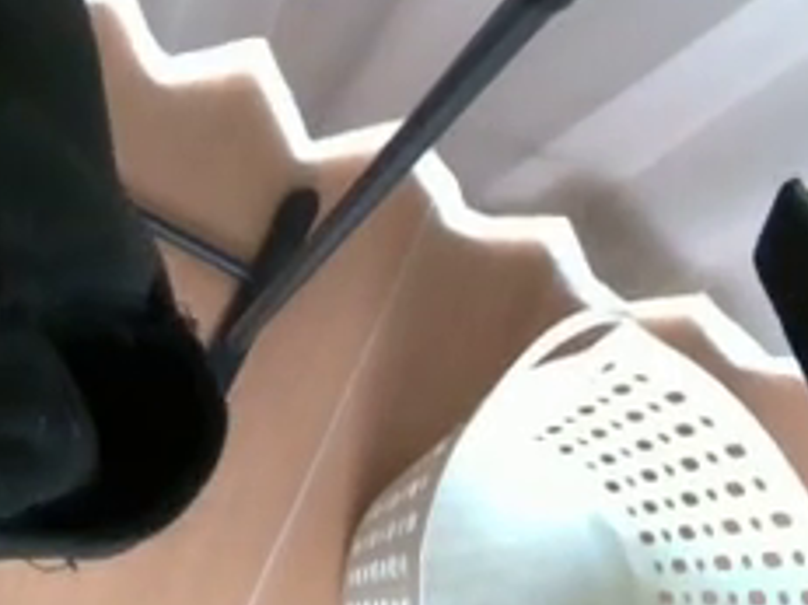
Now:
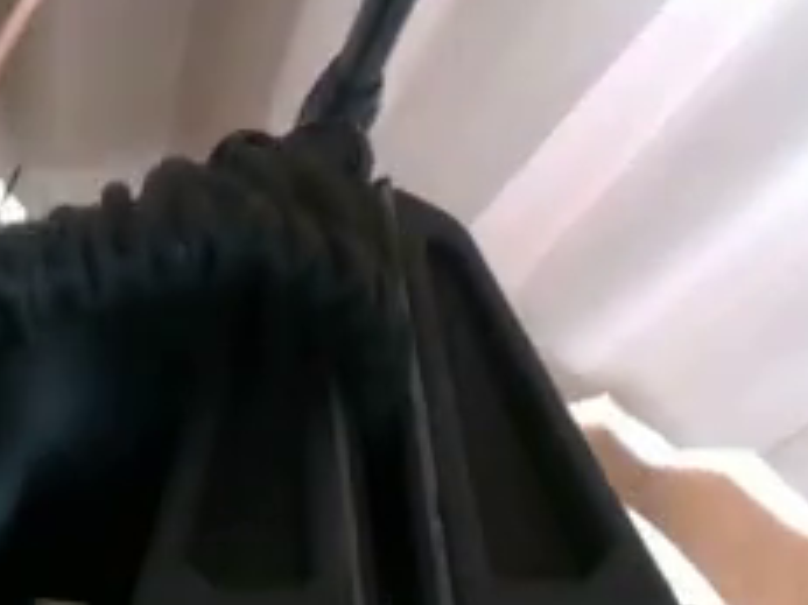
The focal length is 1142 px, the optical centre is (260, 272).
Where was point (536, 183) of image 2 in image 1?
[712, 45]
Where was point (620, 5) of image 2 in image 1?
out of view
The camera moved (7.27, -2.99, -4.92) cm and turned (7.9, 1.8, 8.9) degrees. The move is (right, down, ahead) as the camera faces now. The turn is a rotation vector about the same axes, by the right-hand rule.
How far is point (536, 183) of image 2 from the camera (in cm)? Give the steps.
Match in image 1: (712, 45)
Lens distortion: small
Corrected for the turn = (712, 45) rotated by (-7.9, -1.8, -8.9) degrees = (635, 144)
Shift in x = 635 − 536 = 99 px
Pixels from centre = 635 − 260 = 375 px
Depth = (focal length × move right − pixels from centre × move ahead) / shift = (1142 × 7.27 − 375 × (-4.92)) / 99 = (8302.34 − (-1845)) / 99 = 10147.34 / 99 = 102.5 cm
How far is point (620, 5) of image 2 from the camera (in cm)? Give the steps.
Match in image 1: out of view, so can't triangulate
Depth by eye ≈ 81.2 cm
